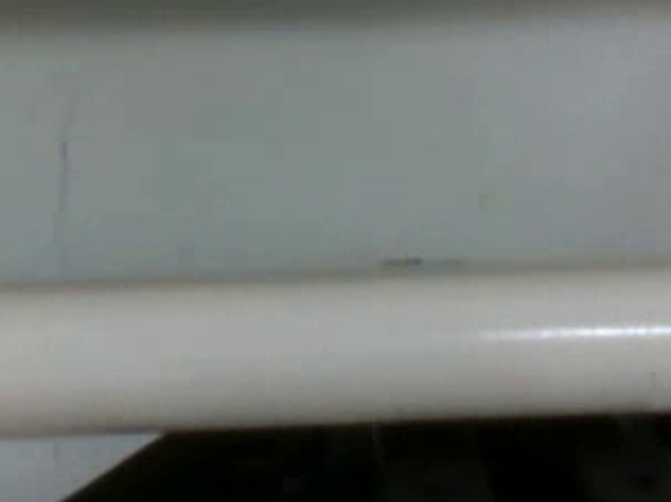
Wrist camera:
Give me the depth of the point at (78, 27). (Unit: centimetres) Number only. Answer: 36.3
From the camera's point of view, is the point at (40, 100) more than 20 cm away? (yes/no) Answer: yes
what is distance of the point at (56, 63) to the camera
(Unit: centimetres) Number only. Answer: 35.7
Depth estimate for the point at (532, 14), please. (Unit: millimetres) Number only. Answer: 376
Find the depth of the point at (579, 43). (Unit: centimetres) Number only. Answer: 37.2
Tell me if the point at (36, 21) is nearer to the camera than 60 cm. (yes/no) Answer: yes
